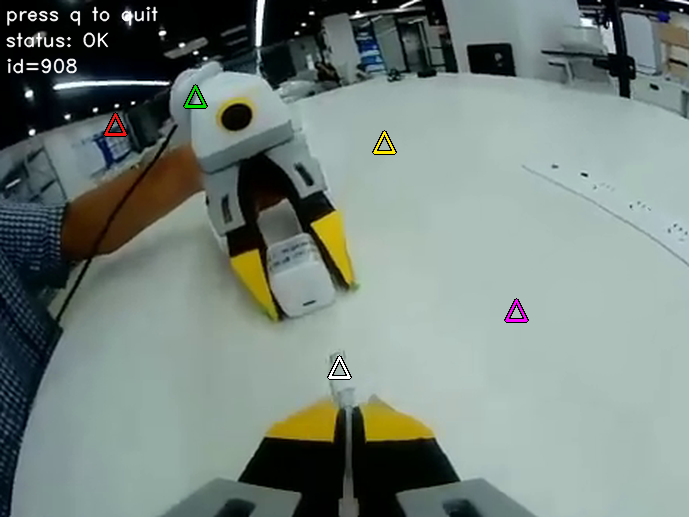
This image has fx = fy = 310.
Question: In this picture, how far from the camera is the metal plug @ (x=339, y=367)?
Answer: From where the picture was taken, the metal plug @ (x=339, y=367) is about 6.0 in away.

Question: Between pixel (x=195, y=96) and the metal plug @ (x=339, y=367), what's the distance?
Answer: The 3D distance between pixel (x=195, y=96) and the metal plug @ (x=339, y=367) comes to 8.3 in.

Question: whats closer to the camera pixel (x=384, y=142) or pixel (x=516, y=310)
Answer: Between pixel (x=384, y=142) and pixel (x=516, y=310), the one that comes first in depth is pixel (x=516, y=310).

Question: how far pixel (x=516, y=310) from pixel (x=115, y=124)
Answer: The actual distance between pixel (x=516, y=310) and pixel (x=115, y=124) is close to 275.7 in.

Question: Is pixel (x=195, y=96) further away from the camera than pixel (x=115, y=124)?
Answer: no

